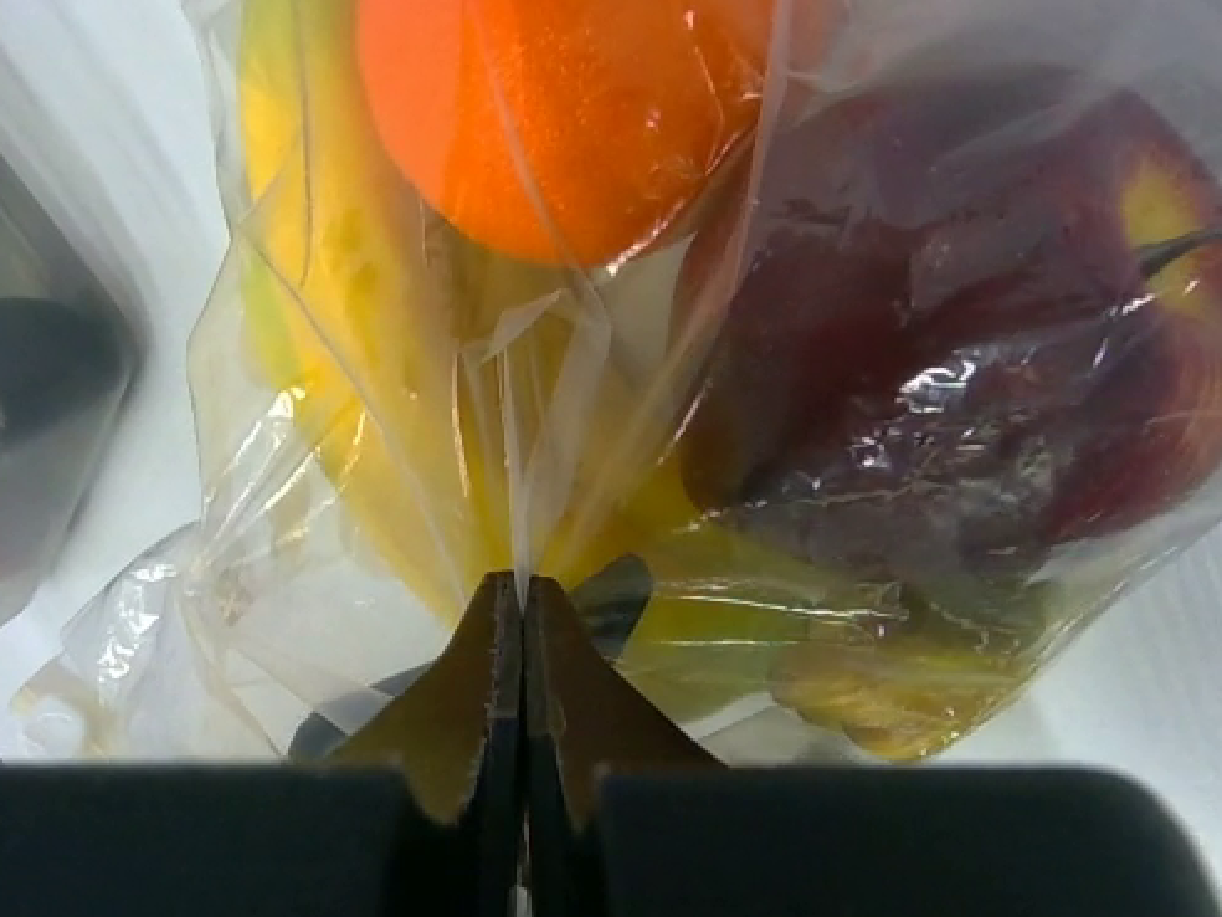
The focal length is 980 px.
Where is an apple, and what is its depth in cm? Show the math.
Pixel: (974, 364)
Opposite edges: (928, 579), (997, 74)
Span in the image = √((997 - 928)² + (579 - 74)²) = 510 px
True span ≈ 9.0 cm
Depth = focal length × true span / span in the image = 980 × 9.0 / 510 = 17.3 cm
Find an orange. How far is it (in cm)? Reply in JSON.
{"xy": [565, 16], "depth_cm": 15.6}
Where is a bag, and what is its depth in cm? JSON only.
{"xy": [781, 257], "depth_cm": 17.1}
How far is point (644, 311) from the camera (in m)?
0.169
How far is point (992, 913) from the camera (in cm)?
3.0
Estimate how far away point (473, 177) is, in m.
0.165
